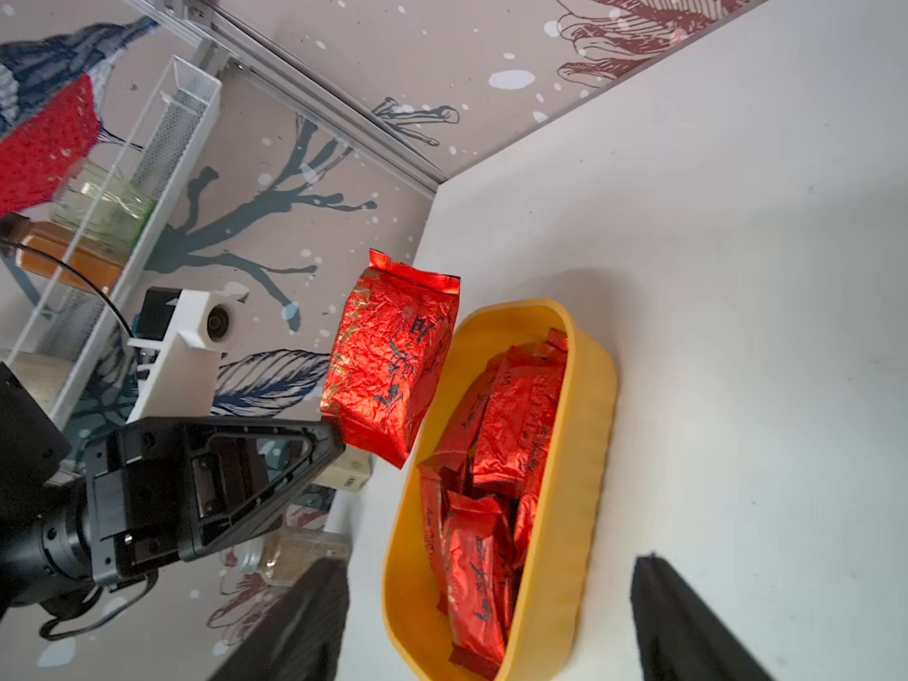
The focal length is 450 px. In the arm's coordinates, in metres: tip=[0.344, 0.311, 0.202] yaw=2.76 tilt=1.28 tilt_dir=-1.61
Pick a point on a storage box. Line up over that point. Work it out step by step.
Storage box: at (498, 327)
Where the gripper would land: (817, 640)
Offset right in the picture ≈ -0.144 m
Offset up in the picture ≈ 0.217 m
Picture right, in the arm's axes = (cos(yaw), sin(yaw)) = (cos(2.76), sin(2.76)) = (-0.928, 0.372)
Picture up, in the arm's axes = (-sin(yaw), cos(yaw)) = (-0.372, -0.928)
Move = offset right × picture right + offset up × picture up = -0.144 × (-0.928, 0.372) + 0.217 × (-0.372, -0.928) = (0.053, -0.255) m
New position = tip + move = (0.344, 0.311) + (0.053, -0.255) = (0.397, 0.056) m
Distance to move = √(0.053² + (-0.255)²) = 0.260 m
Lined up before the move (within 0.02 m)? 0.260 ≥ 0.02, so no
